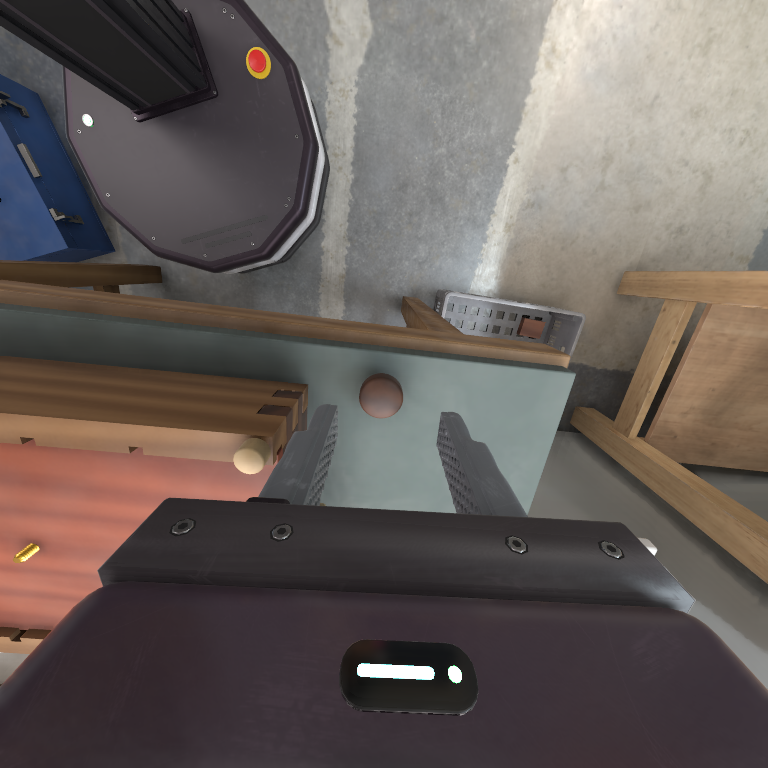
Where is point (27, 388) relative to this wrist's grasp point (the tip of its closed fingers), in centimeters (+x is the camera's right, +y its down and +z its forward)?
(-19.4, -1.9, 0.3)

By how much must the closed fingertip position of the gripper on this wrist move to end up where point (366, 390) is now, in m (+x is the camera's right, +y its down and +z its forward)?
(-0.013, -0.018, 0.026)

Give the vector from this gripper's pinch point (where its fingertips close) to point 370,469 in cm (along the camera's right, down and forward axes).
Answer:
(-1.3, 4.4, 7.3)

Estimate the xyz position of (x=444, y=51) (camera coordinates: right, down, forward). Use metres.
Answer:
(0.156, -0.856, 0.791)

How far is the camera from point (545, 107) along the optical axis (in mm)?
831

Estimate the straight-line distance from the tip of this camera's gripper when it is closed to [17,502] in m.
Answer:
0.204

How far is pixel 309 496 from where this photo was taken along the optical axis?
0.323 feet

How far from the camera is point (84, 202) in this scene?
2.906 ft

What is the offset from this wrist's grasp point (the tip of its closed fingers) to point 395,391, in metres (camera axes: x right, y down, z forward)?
(0.005, -0.017, 0.026)

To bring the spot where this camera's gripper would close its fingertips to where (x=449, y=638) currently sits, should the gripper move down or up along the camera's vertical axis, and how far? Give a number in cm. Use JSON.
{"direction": "down", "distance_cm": 1.8}

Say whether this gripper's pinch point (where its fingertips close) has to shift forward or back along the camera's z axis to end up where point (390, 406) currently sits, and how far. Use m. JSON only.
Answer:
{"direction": "forward", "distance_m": 0.028}

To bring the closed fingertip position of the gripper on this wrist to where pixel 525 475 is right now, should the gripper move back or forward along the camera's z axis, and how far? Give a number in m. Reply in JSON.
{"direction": "forward", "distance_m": 0.075}

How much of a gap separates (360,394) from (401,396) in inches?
1.00

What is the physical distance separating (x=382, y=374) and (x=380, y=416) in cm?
2.7

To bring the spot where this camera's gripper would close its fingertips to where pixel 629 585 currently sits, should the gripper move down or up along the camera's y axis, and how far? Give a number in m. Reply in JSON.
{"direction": "down", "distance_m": 0.017}

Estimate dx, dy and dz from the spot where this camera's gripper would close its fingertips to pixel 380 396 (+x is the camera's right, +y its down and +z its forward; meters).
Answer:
(-0.004, -0.014, 0.025)

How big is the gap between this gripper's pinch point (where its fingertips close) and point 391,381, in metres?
0.034

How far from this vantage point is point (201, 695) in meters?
0.040

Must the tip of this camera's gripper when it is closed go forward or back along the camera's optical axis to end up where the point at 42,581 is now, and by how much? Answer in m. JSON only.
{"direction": "forward", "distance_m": 0.023}

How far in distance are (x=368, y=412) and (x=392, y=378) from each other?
1.03 inches
